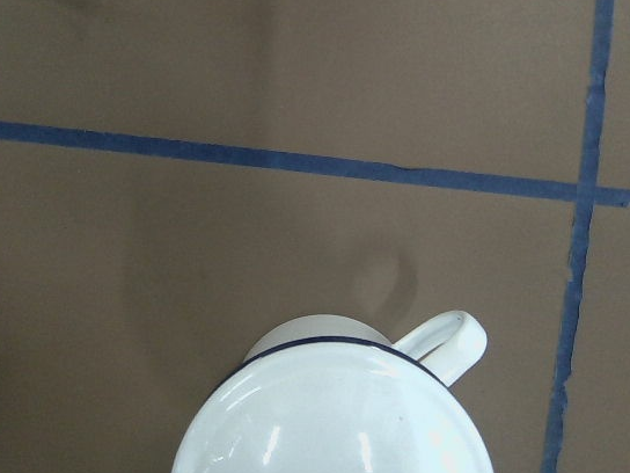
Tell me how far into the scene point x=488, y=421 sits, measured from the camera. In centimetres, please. about 29.2 cm
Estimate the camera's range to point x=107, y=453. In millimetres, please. about 290 mm
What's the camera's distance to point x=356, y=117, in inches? about 11.3 in
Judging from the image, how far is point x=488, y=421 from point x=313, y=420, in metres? about 0.161 m
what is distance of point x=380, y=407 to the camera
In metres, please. about 0.169 m
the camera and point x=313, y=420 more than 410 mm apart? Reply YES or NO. NO
